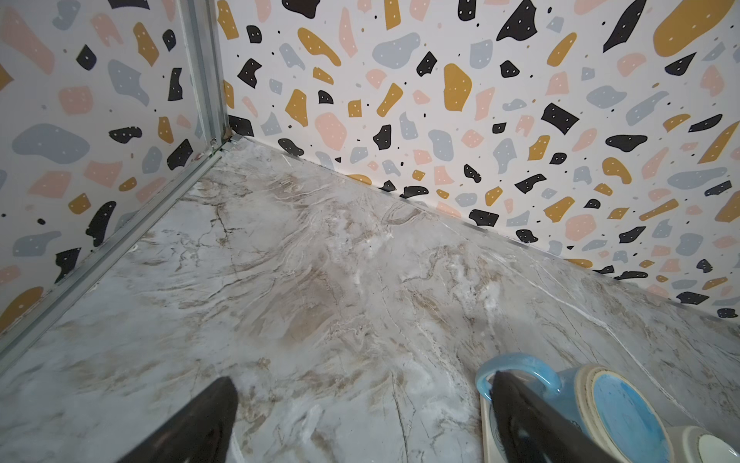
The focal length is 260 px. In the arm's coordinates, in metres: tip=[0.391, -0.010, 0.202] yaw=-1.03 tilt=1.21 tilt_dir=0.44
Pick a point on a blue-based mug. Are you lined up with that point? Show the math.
Blue-based mug: pixel (589, 392)
Going straight down, the gripper lands at: (306, 447)
Gap right in the picture ≈ 0.212 m
Gap up in the picture ≈ 0.028 m
Picture right, in the arm's axes = (cos(yaw), sin(yaw)) = (cos(-1.03), sin(-1.03)) = (0.515, -0.857)
Picture up, in the arm's axes = (-sin(yaw), cos(yaw)) = (0.857, 0.515)
Move = gap right × picture right + gap up × picture up = 0.212 × (0.515, -0.857) + 0.028 × (0.857, 0.515) = (0.133, -0.167) m
New position = tip + move = (0.391, -0.010) + (0.133, -0.167) = (0.524, -0.177) m
Distance to move = √(0.133² + (-0.167)²) = 0.213 m
Lined up (within 0.02 m)? 0.213 ≥ 0.02, so no
